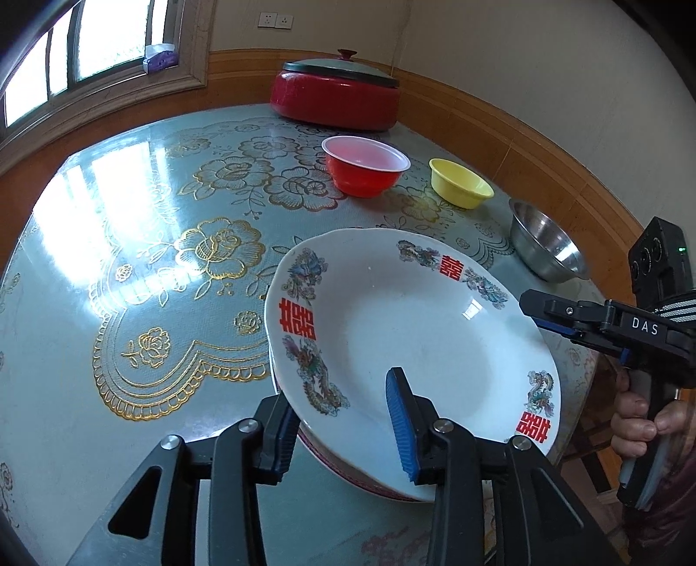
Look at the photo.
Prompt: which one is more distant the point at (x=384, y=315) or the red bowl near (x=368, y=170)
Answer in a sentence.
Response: It would be the red bowl near (x=368, y=170).

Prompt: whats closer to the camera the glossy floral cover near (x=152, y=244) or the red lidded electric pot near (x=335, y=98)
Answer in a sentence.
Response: The glossy floral cover is nearer the lens.

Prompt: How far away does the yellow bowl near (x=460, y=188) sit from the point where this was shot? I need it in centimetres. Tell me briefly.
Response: Approximately 33.7 centimeters.

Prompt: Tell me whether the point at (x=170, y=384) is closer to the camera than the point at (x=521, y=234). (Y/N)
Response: Y

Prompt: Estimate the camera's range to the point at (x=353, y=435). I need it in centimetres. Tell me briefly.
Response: Looks like 9.6 centimeters.

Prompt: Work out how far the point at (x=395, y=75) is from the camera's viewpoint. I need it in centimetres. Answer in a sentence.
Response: It's roughly 121.8 centimeters from the lens.

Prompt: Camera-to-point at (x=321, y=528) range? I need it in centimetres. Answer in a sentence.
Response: It's about 11.7 centimeters away.

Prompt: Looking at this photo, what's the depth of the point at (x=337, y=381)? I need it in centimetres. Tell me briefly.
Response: Roughly 13.5 centimeters from the viewpoint.

